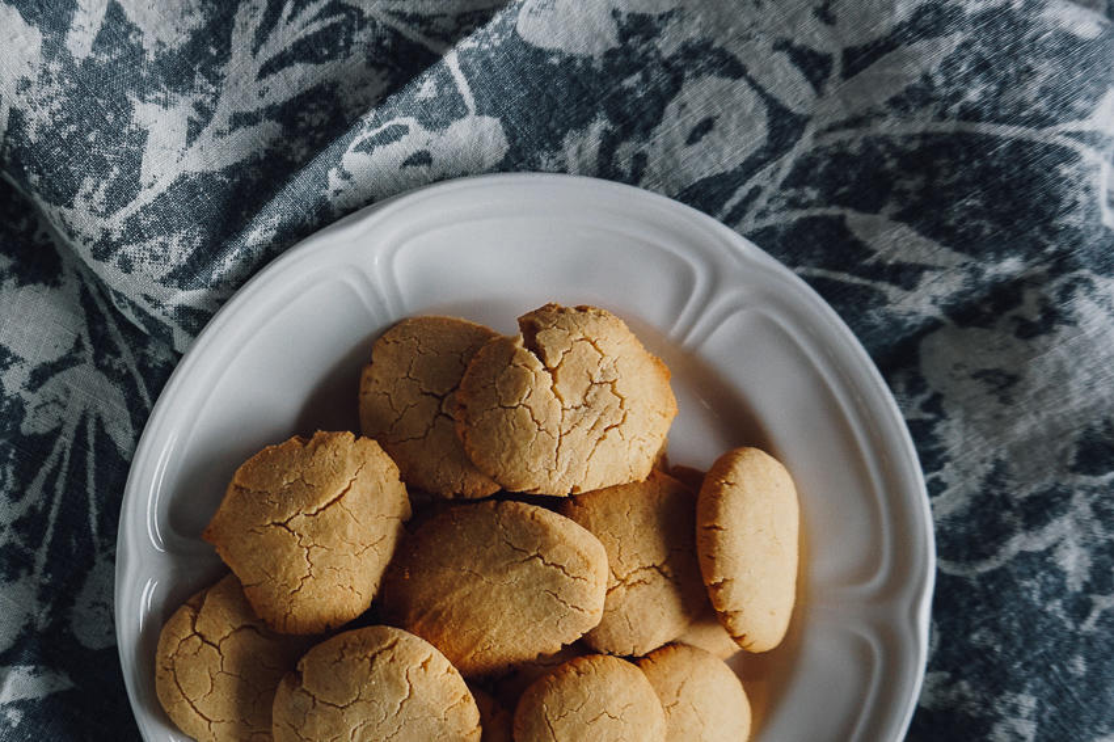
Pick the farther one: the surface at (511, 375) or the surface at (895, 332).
the surface at (895, 332)
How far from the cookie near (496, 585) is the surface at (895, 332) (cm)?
14.3 cm
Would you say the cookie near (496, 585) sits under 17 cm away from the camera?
no
